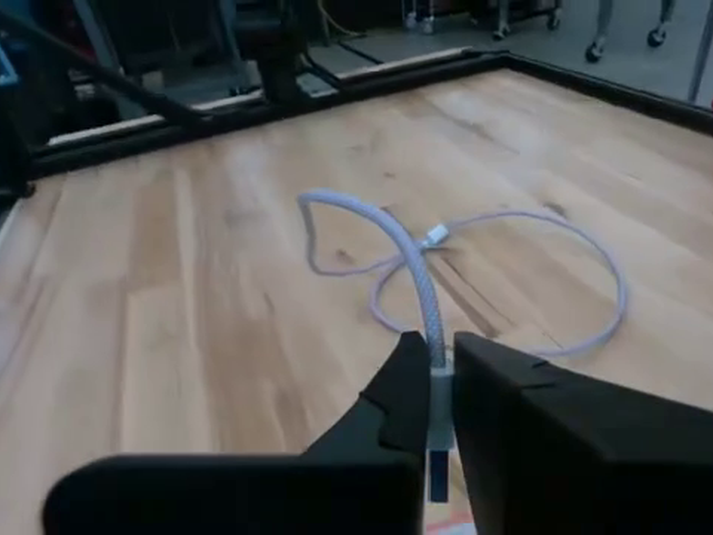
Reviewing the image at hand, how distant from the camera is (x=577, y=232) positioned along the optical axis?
0.375 meters

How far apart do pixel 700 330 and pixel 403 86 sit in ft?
1.912

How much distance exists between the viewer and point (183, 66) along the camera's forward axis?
309.1cm

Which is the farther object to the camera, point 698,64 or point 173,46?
point 173,46

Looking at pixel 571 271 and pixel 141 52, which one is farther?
pixel 141 52

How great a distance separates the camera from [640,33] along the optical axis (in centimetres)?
354.1

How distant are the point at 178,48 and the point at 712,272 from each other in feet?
10.938

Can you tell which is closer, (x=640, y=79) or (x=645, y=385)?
(x=645, y=385)

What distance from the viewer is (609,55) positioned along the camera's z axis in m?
3.316

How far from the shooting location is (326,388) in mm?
276

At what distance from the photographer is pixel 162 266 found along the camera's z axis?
41.8 cm

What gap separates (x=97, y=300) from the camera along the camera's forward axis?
0.389 m

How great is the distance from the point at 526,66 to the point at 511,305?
572mm

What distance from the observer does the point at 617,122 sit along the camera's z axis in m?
0.546

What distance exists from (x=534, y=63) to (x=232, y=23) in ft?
1.466

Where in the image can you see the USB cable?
[430, 300]

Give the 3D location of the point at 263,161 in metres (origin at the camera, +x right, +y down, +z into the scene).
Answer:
(-0.110, -0.126, 0.580)

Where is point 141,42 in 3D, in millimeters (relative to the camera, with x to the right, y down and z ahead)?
(-1291, -1356, 2947)
